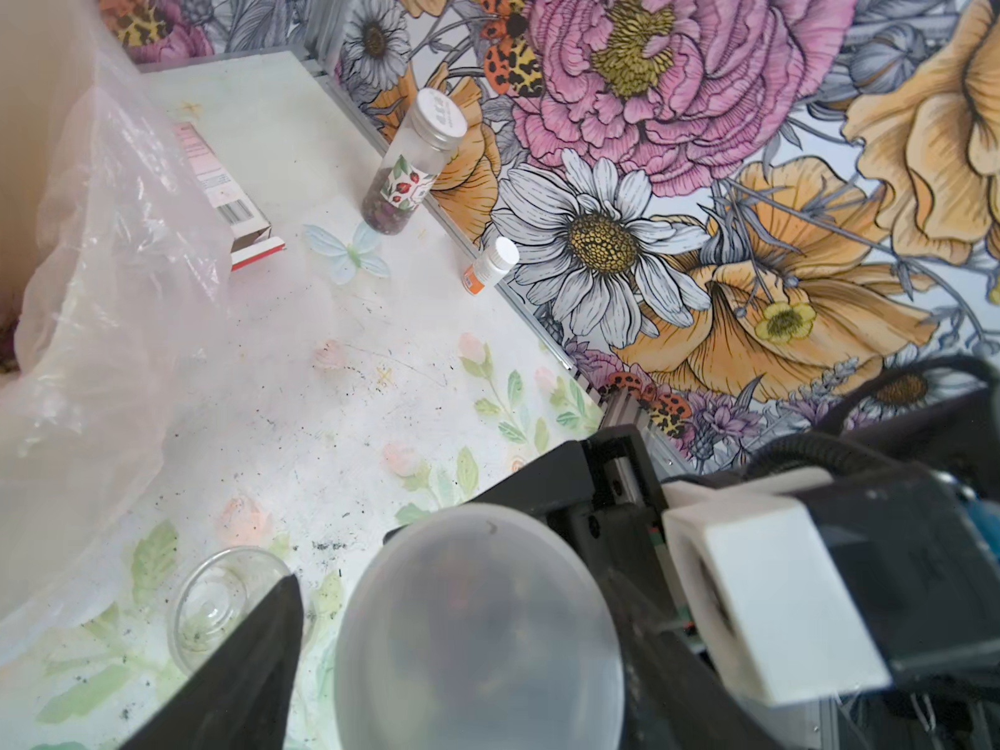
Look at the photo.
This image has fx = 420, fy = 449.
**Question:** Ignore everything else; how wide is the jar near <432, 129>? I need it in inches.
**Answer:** 2.5 in.

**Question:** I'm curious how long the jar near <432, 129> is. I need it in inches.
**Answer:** 6.9 in.

